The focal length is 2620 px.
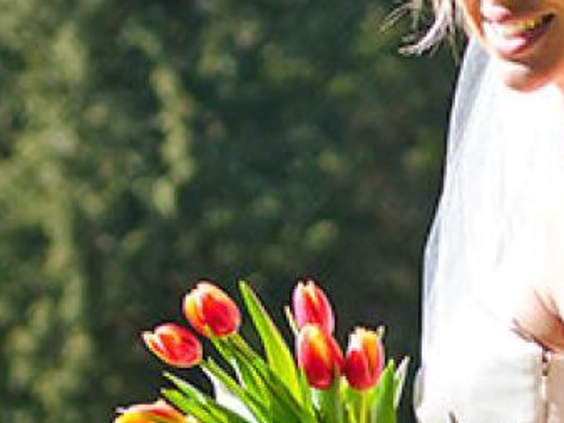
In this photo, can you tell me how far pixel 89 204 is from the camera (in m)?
17.5

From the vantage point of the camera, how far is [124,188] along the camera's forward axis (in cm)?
1751

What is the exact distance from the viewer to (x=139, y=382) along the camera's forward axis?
17929mm

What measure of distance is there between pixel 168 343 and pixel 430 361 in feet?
0.51

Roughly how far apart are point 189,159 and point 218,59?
2.29 ft

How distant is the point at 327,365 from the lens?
4.39 feet

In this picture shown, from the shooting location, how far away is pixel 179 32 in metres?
17.8

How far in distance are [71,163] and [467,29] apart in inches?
645

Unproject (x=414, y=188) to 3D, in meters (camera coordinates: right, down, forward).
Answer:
(0.90, -0.16, 17.80)

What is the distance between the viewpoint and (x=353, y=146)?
1751cm

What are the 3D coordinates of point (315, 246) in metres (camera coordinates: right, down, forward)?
(0.22, 0.23, 17.10)

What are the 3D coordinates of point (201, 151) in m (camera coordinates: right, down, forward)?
(-0.53, -0.40, 17.35)

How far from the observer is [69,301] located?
57.4 ft

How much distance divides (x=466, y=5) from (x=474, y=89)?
37cm

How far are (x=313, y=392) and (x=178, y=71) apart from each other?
52.9 feet

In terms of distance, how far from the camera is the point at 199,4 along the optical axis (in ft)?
58.7

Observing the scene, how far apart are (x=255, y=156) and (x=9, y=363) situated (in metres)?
2.39

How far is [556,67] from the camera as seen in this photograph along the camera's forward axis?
123 cm
